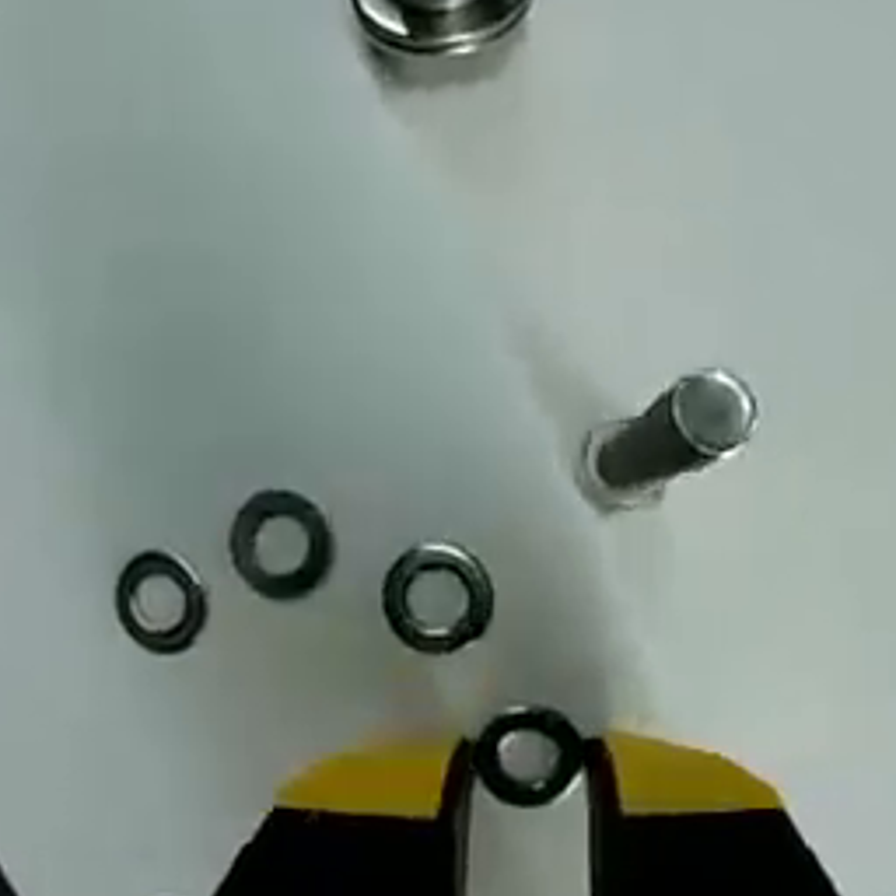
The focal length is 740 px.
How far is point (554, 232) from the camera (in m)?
0.134
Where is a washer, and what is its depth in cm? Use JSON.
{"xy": [274, 505], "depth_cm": 12.6}
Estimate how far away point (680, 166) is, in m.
0.137
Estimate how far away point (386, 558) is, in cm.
12.5
